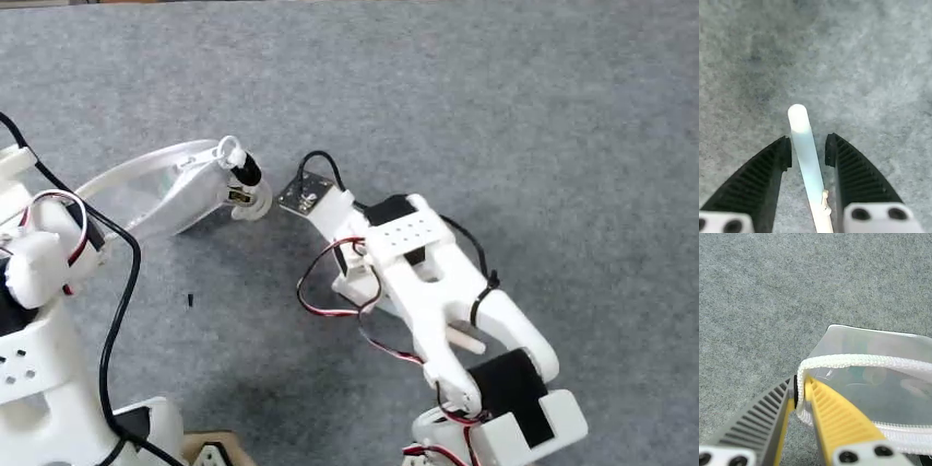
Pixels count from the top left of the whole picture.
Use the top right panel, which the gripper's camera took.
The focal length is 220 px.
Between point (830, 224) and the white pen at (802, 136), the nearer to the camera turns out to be the white pen at (802, 136).
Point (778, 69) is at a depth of 12 cm.
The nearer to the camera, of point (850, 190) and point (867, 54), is point (850, 190).
